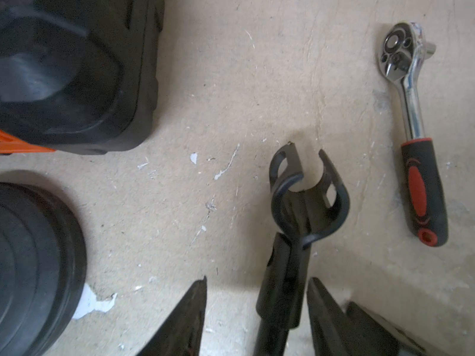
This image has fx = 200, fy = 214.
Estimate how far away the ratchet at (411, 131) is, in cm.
13.3
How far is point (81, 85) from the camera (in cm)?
8.4
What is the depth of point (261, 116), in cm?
15.4
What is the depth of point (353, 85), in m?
0.16
